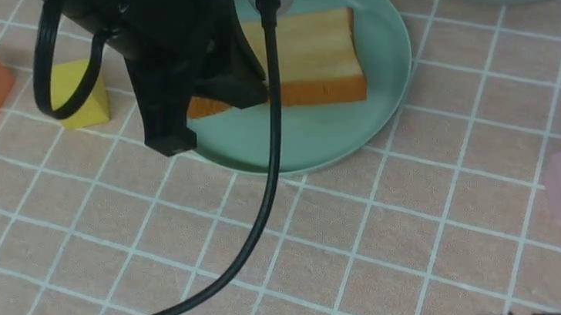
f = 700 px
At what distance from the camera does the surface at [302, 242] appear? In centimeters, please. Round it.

46

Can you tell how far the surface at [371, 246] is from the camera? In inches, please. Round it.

18

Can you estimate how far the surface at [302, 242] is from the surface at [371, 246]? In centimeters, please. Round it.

4

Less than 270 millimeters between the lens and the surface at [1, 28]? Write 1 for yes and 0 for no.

0

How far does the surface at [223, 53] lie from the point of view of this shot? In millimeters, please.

372

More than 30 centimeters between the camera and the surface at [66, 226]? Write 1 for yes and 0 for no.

1

